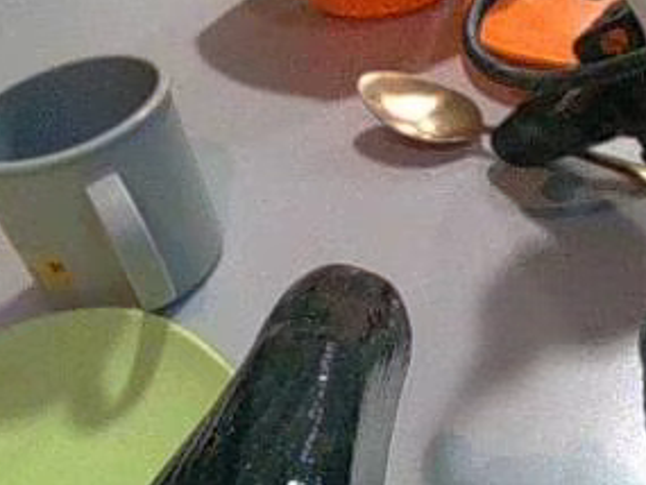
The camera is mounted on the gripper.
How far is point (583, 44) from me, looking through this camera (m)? 0.320 meters
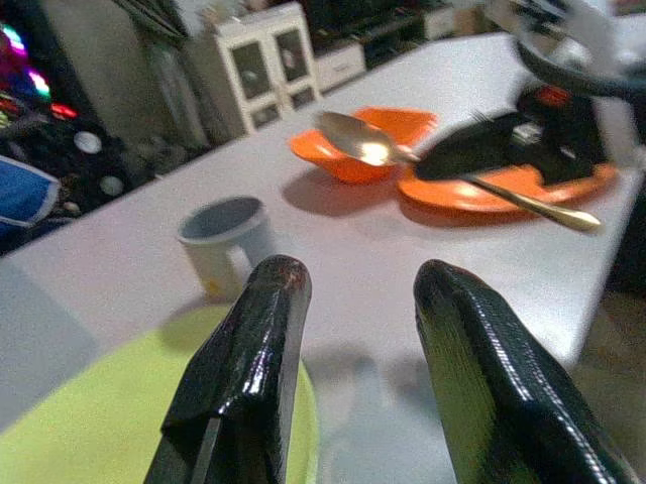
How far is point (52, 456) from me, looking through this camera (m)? 0.269 meters
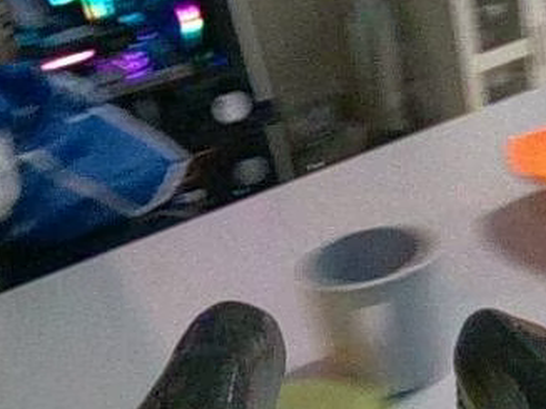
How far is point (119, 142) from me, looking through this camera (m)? 0.910 meters
